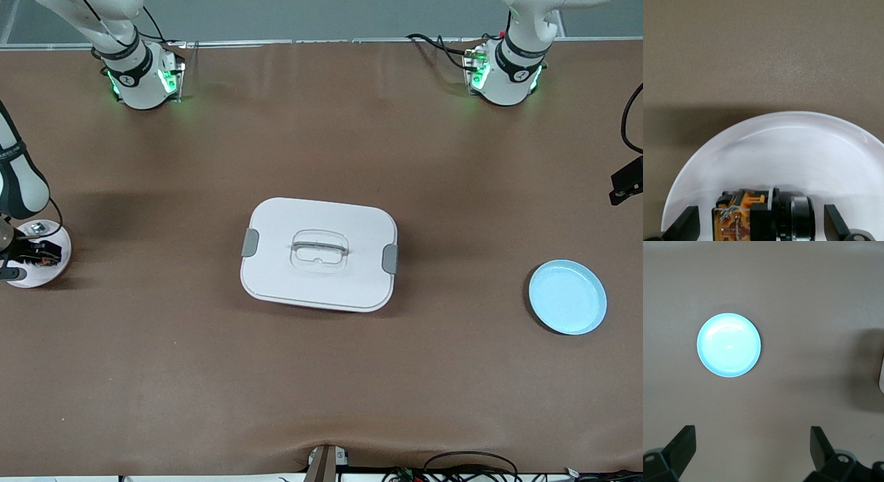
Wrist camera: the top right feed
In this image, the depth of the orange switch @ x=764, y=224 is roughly 5in.
